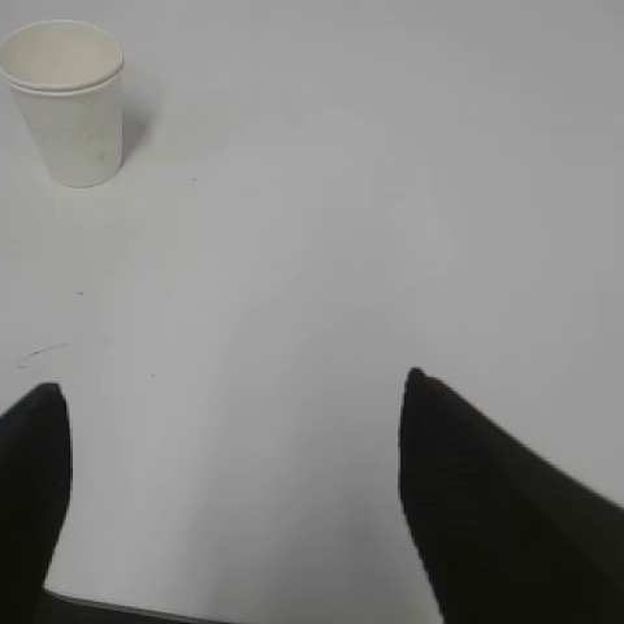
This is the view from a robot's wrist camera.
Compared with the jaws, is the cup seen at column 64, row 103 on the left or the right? The side of the gripper that the cup seen at column 64, row 103 is on is the left.
